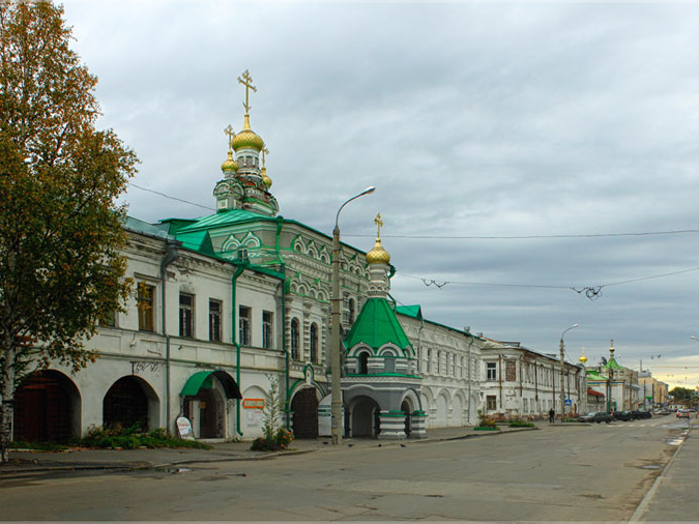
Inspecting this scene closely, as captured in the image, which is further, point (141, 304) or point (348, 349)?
point (348, 349)

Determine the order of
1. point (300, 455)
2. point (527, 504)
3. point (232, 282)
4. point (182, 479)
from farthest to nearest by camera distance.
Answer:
point (232, 282) > point (300, 455) > point (182, 479) > point (527, 504)

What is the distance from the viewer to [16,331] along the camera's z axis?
643 inches

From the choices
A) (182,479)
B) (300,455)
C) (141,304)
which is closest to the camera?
(182,479)

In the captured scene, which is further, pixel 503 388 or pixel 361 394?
pixel 503 388

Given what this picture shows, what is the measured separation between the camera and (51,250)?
16.2 m

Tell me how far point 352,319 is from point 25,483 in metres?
26.2

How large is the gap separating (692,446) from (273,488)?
66.4ft

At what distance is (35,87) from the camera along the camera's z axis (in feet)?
55.7

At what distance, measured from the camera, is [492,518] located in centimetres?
1007

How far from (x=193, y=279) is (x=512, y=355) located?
47.1 m

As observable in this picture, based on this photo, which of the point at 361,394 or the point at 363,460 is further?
the point at 361,394

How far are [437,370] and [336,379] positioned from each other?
24590 millimetres

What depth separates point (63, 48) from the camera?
17157 mm

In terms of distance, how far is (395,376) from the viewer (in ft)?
114

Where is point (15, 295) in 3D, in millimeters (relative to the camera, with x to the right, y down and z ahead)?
(-6727, 679, 15975)

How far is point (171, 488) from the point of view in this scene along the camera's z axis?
13.2 meters

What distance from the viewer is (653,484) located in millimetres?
14196

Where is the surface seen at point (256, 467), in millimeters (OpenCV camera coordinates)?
(-2140, 4734, 18039)

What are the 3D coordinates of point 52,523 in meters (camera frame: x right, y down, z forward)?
(-3.45, 3.04, 9.21)

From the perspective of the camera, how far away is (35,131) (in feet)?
55.2

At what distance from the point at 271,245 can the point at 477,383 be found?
102ft

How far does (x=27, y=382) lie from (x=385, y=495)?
35.8ft
